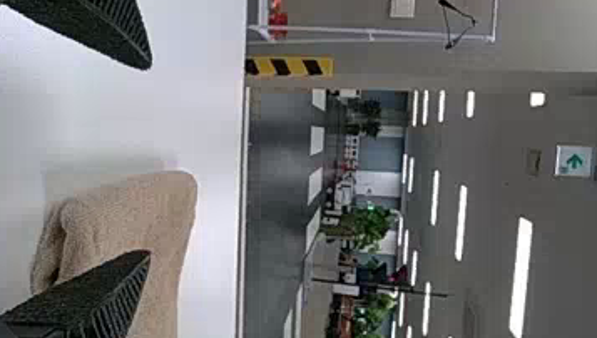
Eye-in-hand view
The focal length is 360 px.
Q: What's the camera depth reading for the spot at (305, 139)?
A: 626 centimetres.
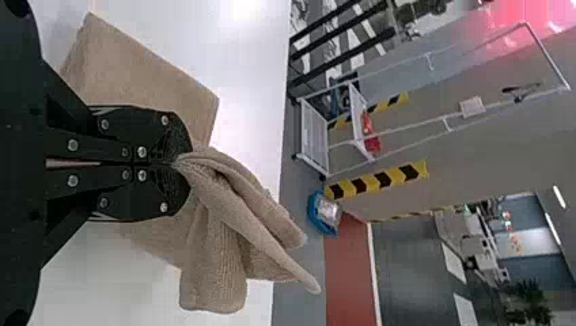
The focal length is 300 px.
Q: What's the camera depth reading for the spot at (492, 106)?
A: 158 centimetres.
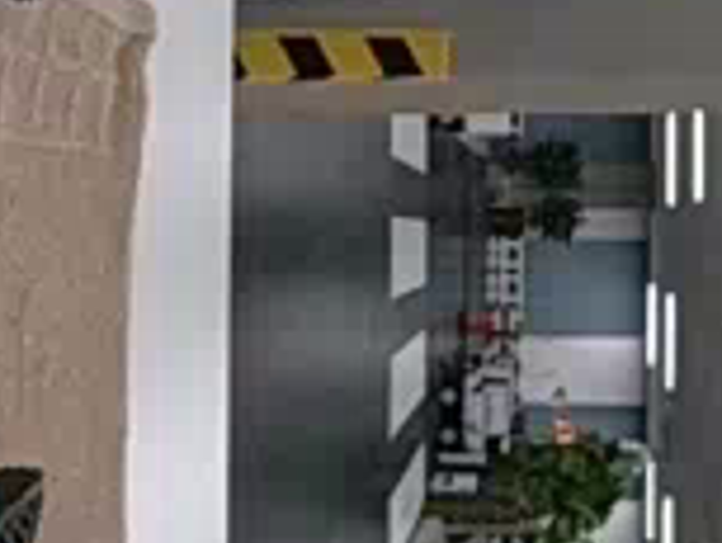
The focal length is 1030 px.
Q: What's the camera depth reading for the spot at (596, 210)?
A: 1021 centimetres.
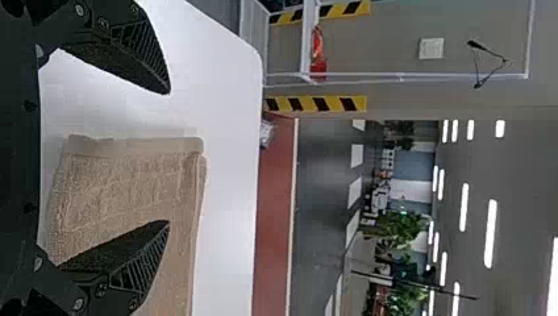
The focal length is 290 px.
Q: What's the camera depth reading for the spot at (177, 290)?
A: 32 centimetres.
